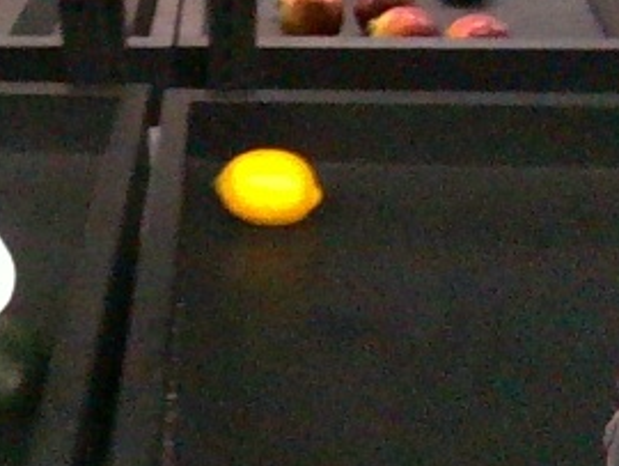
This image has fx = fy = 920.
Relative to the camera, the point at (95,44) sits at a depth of 80 cm.
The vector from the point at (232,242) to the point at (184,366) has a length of 17 cm.
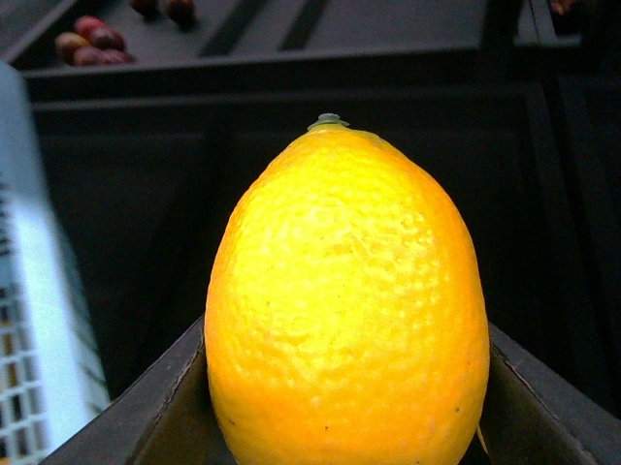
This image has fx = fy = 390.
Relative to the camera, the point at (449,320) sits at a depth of 7 cm.
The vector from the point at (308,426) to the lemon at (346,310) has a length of 2 cm.
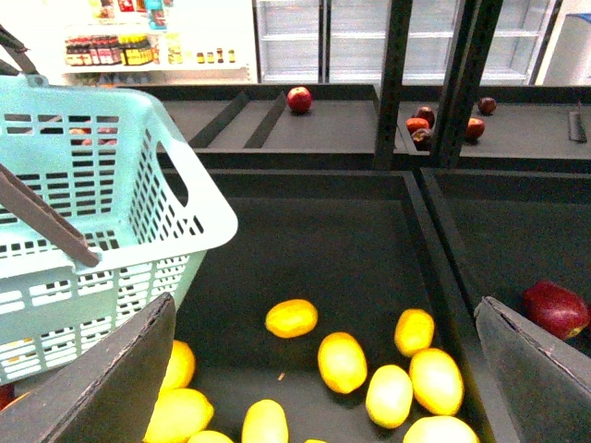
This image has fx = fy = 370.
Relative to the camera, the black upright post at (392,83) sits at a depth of 82 cm.
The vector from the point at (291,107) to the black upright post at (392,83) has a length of 72 cm.
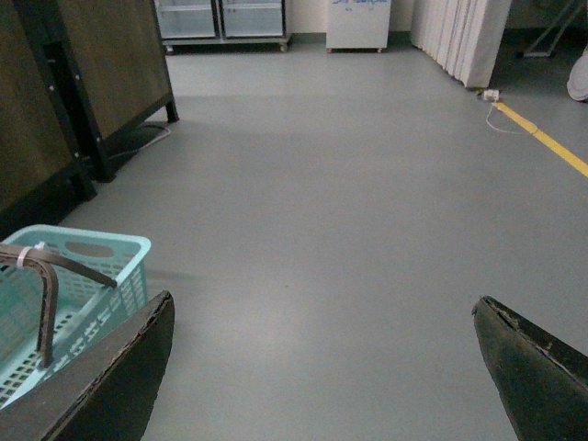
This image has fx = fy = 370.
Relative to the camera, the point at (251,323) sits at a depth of 80 cm.
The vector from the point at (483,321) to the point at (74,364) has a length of 10 cm.
